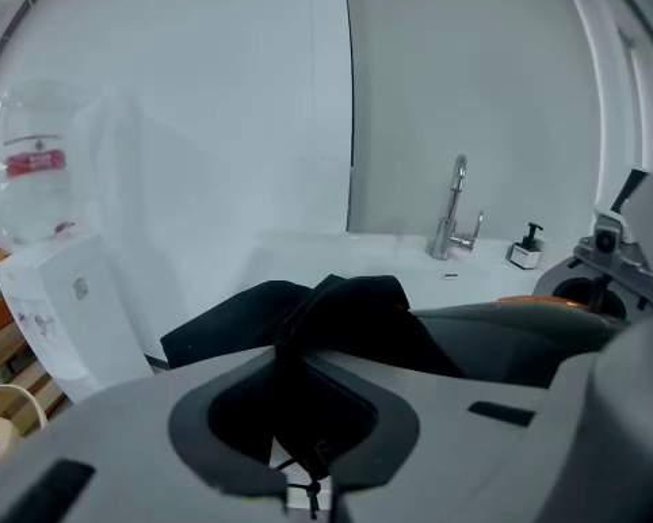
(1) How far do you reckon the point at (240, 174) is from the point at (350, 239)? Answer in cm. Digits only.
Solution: 35.1
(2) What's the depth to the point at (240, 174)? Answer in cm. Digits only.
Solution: 48.5
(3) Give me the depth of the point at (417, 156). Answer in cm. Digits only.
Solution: 62.3
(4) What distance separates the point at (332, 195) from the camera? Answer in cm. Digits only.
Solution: 52.2
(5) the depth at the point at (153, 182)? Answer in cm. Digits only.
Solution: 46.8
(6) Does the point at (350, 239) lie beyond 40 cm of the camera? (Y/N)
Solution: Y
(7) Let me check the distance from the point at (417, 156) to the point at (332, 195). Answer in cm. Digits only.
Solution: 35.5
